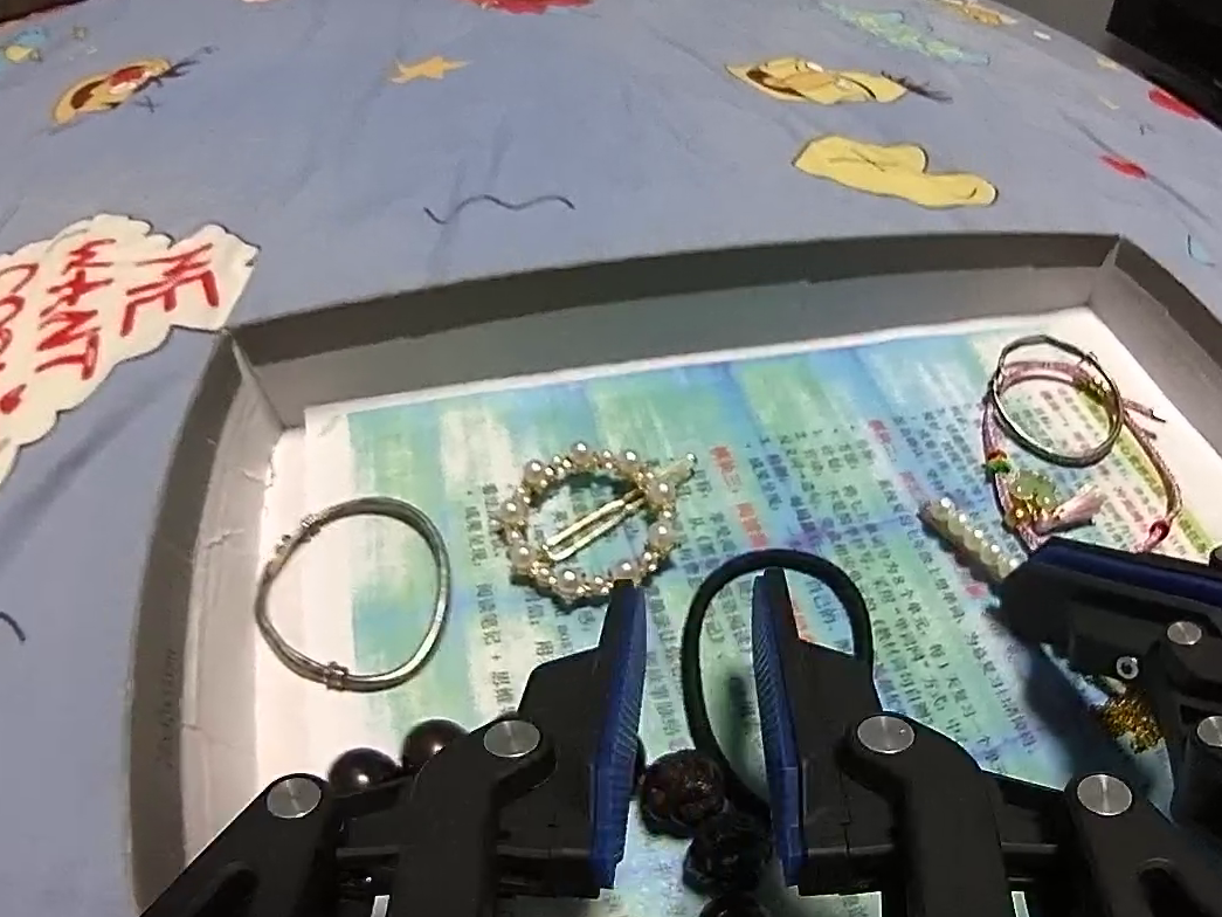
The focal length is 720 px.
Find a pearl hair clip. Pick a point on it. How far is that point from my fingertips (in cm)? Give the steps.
Where the fingertips would meet: pixel (702, 610), depth ≈ 13.1 cm
Pearl hair clip: pixel (654, 487), depth ≈ 17.1 cm
Forward = object depth - fingertip depth = 17.1 - 13.1 = 4.0 cm
Right of the fingertips ≈ -1.1 cm
Down from the fingertips ≈ -2.0 cm
Straight-line distance = sqrt(forward^2 + right^2 + down^2) = sqrt(4.0^2 + (-1.1)^2 + (-2.0)^2) = 4.6 cm
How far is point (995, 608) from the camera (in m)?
0.16
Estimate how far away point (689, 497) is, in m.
0.17
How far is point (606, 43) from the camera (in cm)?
42.7
